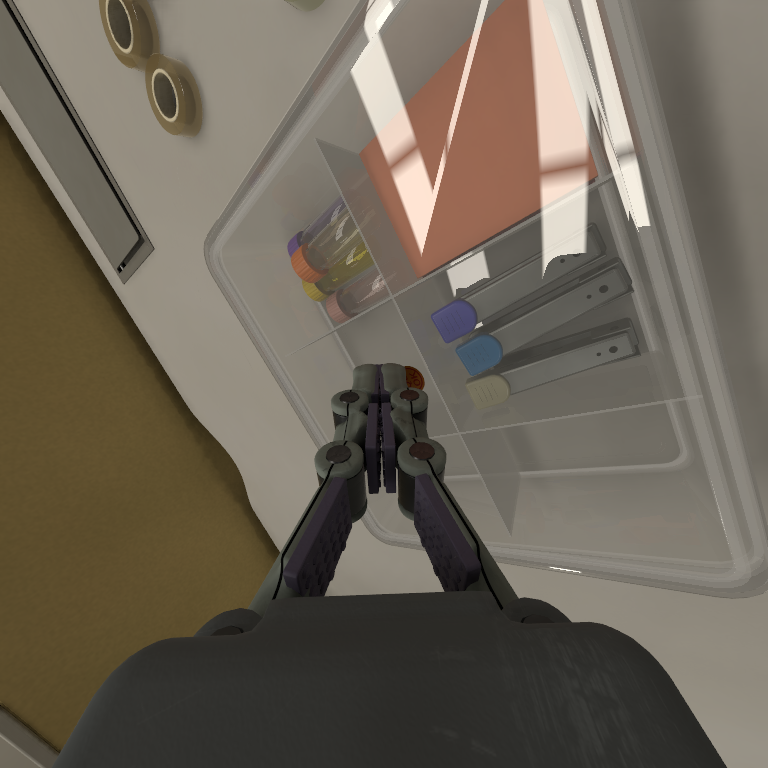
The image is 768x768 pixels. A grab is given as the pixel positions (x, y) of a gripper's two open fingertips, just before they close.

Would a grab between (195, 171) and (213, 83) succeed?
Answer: No

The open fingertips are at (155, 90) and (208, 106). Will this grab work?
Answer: Yes

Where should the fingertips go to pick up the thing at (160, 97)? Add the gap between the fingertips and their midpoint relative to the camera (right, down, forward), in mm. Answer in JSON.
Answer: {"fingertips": [[172, 51], [186, 142]], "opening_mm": 51, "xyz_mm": [-151, -211, 227]}

